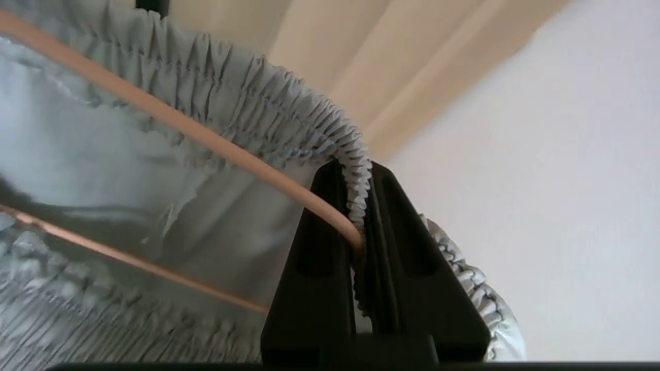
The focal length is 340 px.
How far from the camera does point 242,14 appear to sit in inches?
19.84
